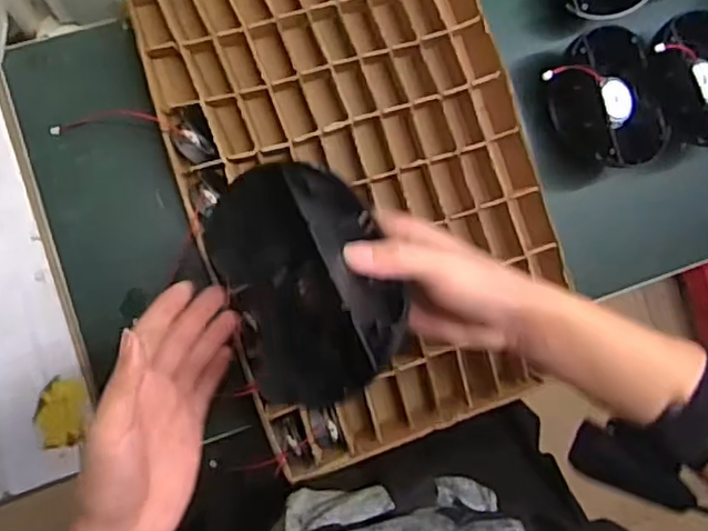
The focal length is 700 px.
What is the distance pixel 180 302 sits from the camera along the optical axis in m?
0.437

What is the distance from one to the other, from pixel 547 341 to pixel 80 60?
48.0 centimetres

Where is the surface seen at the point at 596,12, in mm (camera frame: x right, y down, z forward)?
(234, -247, 663)

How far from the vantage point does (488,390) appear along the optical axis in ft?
2.131

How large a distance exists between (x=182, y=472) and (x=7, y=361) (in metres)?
0.271

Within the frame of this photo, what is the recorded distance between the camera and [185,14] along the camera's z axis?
615 millimetres

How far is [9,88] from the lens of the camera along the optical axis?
0.603m

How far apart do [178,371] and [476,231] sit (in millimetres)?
330

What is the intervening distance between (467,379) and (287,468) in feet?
0.572

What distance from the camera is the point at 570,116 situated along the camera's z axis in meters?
0.655

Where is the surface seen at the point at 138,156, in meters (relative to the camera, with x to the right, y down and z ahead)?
(-0.203, -0.104, 0.636)

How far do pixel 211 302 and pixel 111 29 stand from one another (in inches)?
12.87

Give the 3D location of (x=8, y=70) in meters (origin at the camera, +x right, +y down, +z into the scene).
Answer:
(-0.313, -0.177, 0.601)

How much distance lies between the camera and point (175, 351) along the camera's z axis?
43.9cm

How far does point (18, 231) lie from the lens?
59.9cm

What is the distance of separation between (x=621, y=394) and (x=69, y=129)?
499 millimetres

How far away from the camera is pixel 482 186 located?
653 mm

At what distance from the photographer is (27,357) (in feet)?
1.987

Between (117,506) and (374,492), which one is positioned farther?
(374,492)
